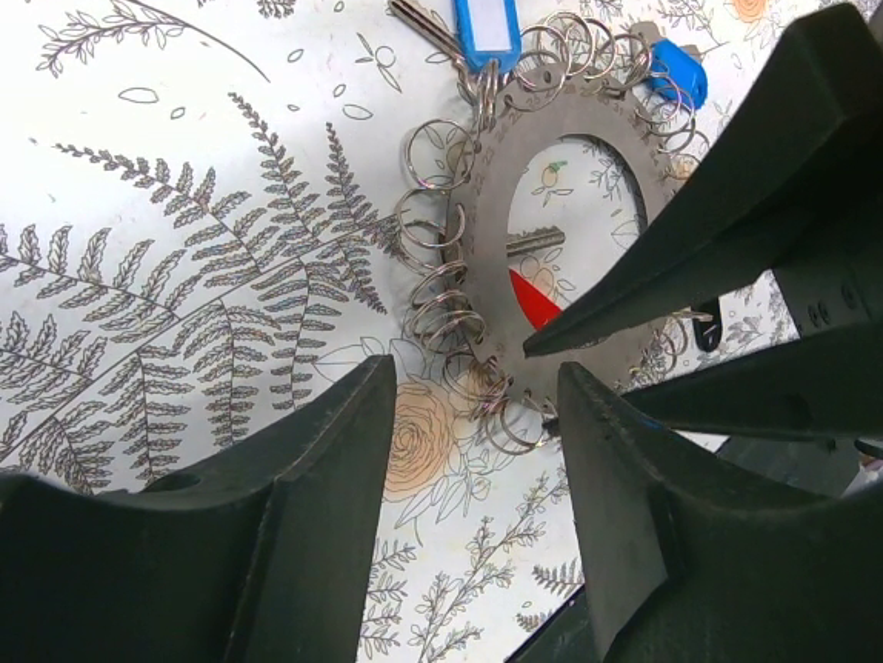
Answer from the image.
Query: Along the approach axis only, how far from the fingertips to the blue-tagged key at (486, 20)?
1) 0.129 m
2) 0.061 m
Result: 1)
